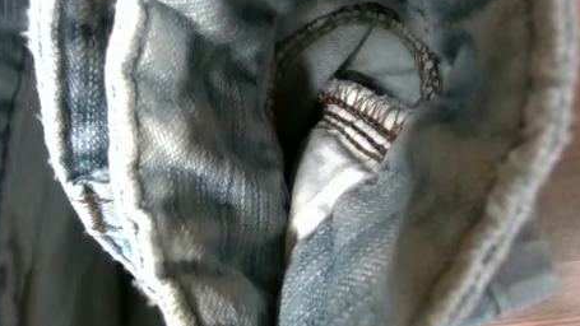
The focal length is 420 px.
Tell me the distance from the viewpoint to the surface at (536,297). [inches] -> 12.0in.
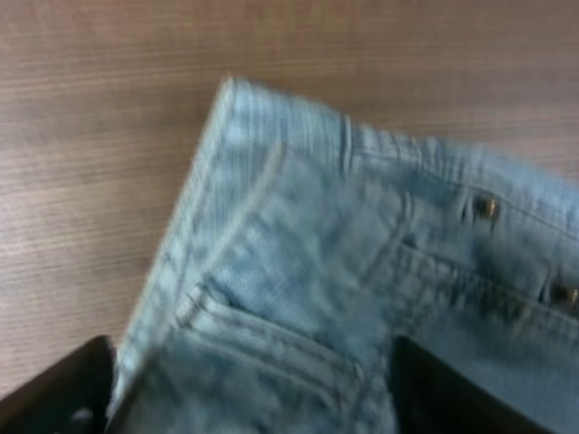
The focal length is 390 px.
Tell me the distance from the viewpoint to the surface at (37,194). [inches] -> 4.4in.
